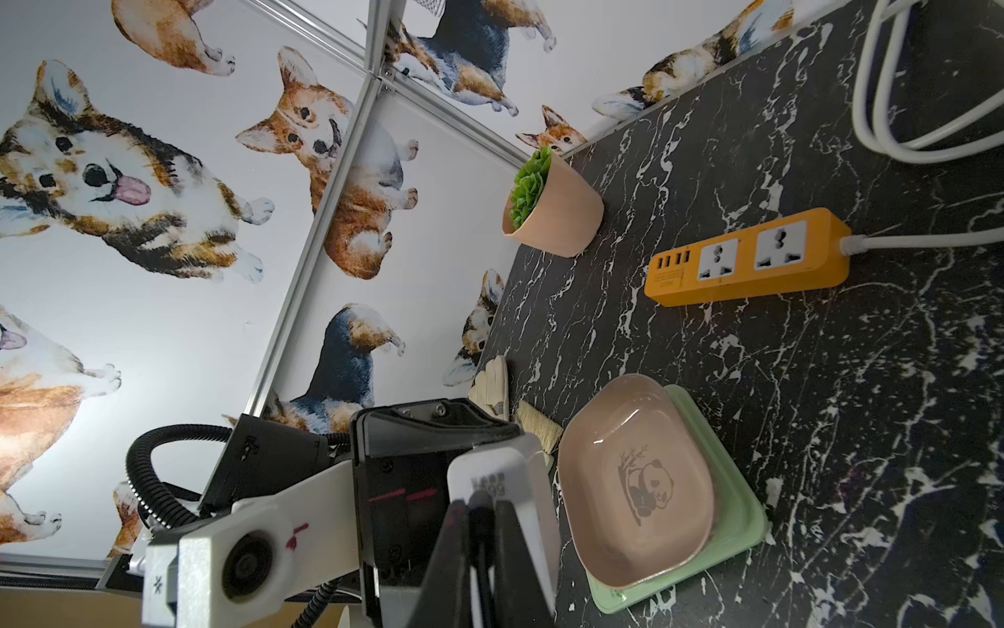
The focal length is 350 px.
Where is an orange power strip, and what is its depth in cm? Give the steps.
Location: (782, 256)
Endpoints: (743, 230), (752, 296)
Size in the image = sqrt((752 - 743)**2 + (296 - 230)**2) = 67 px
True size ~ 5.5 cm
Depth = focal length * true size / size in the image = 350 * 5.5 / 67 = 28.7 cm
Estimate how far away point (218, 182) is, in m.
0.67
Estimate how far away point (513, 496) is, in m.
0.11
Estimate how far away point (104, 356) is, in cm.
63.0
